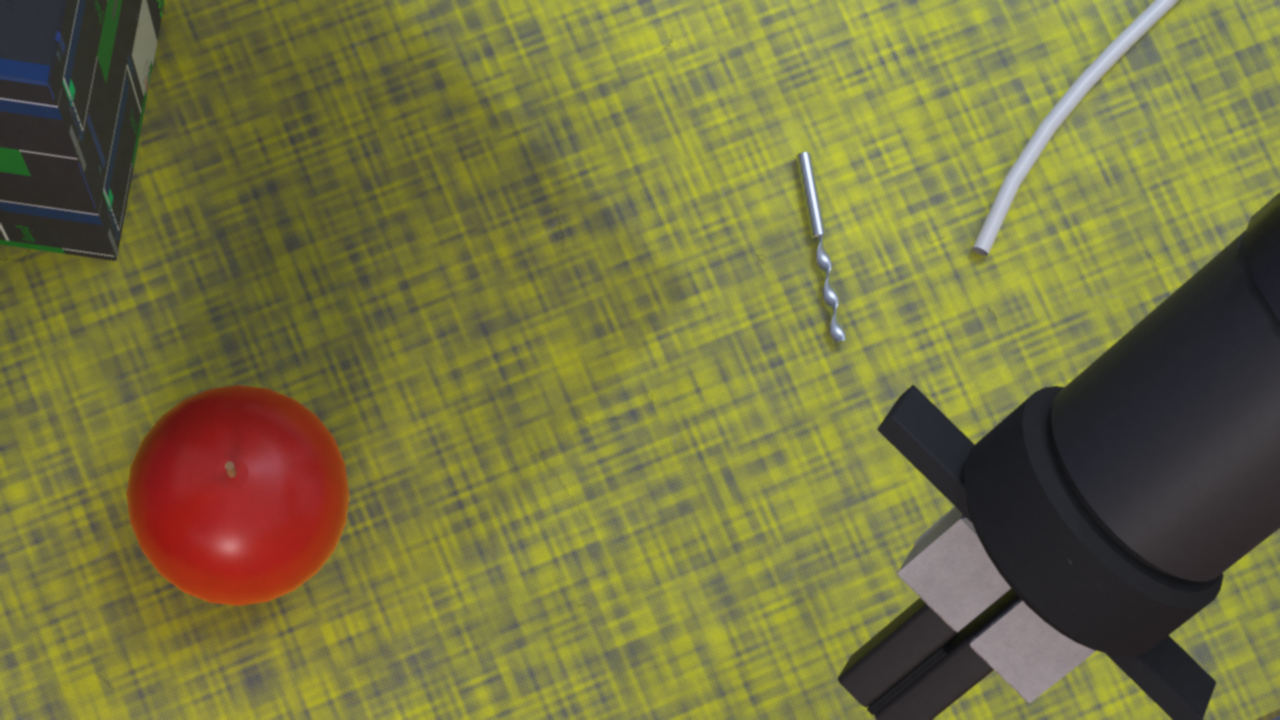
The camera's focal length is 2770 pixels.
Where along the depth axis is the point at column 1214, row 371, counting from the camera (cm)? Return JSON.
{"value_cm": 60.8}
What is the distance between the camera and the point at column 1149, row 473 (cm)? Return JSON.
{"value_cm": 62.0}
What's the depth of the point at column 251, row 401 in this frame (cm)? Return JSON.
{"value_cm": 81.4}
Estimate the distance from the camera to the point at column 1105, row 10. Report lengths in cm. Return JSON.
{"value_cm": 92.2}
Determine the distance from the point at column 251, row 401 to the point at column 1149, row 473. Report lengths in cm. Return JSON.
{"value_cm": 29.9}
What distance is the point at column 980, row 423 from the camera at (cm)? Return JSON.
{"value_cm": 88.3}
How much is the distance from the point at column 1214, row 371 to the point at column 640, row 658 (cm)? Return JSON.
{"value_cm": 29.2}
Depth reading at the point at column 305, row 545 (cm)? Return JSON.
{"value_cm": 80.9}
